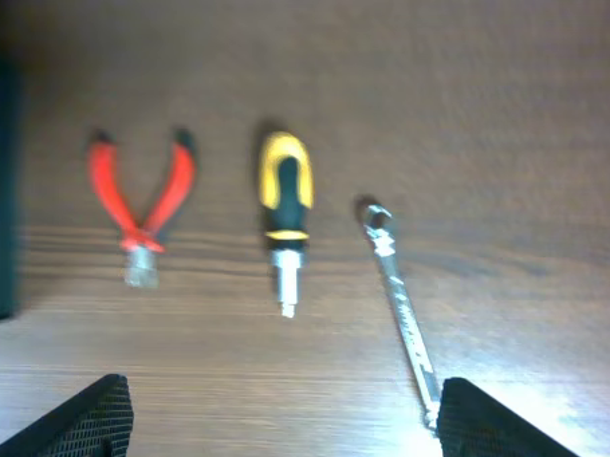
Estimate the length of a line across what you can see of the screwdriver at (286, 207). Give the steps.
Real size ≈ 12.4 cm
Opposite edges: (286, 133), (286, 316)
Size in the image = 316 − 133 = 183 px
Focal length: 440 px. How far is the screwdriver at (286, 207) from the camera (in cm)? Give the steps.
Distance from the camera = focal length × real size / size in the image = 440 × 12.4 / 183 = 29.8 cm
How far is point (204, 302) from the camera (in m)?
0.306
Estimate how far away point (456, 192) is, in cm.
30.1
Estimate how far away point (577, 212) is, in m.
0.298
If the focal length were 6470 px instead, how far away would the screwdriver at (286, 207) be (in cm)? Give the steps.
Distance from the camera = focal length × real size / size in the image = 6470 × 12.4 / 183 = 438.4 cm
